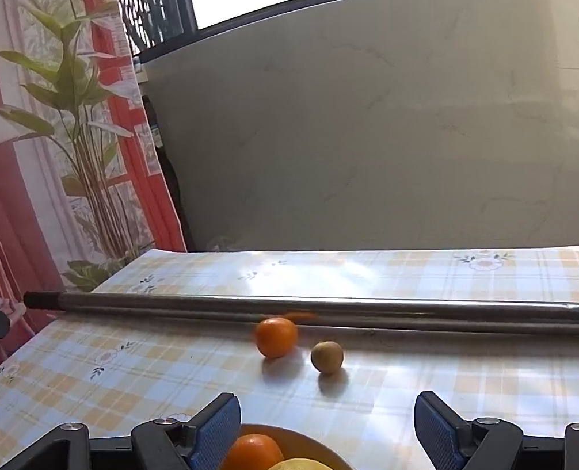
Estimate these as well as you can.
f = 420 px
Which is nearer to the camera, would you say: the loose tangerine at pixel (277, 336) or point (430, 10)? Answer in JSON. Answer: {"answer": "loose tangerine at pixel (277, 336)"}
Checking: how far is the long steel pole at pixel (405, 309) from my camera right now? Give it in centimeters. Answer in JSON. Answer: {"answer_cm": 40.3}
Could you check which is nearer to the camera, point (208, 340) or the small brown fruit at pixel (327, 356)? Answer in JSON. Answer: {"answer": "small brown fruit at pixel (327, 356)"}
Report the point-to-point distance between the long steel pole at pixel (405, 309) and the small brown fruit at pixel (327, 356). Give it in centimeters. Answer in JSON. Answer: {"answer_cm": 9.2}
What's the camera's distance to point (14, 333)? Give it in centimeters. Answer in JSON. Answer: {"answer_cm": 92.2}
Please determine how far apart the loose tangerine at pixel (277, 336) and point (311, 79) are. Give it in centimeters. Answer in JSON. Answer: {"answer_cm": 148.3}
